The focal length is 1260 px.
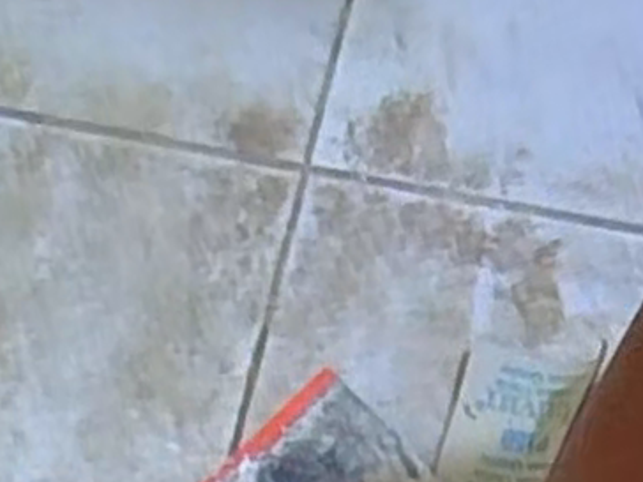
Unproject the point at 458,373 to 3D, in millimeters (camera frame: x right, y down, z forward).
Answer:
(62, 60, 566)

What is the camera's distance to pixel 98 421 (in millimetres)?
578

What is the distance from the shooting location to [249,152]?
623 mm

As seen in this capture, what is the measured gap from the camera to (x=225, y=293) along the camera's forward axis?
1.962ft

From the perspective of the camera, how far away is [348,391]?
567 millimetres

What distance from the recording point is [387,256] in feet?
1.949

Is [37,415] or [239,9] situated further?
[239,9]

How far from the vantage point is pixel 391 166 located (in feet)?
2.003

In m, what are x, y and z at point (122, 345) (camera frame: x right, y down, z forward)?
(-0.089, 0.048, 0.588)

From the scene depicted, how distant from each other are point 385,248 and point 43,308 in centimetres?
16.0

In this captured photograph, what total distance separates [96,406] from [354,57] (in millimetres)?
210

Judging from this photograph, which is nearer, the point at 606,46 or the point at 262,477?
the point at 262,477

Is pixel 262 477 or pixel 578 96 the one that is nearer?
pixel 262 477

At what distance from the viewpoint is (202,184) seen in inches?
24.04

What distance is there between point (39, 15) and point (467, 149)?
220mm

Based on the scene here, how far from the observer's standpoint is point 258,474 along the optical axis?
55.7 cm

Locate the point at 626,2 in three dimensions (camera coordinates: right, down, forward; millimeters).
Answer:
(156, -122, 638)

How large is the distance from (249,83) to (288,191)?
59mm

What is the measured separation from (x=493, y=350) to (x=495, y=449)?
4.6 cm

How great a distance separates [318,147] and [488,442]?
0.550 ft

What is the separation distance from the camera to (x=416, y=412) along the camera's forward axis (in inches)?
22.14
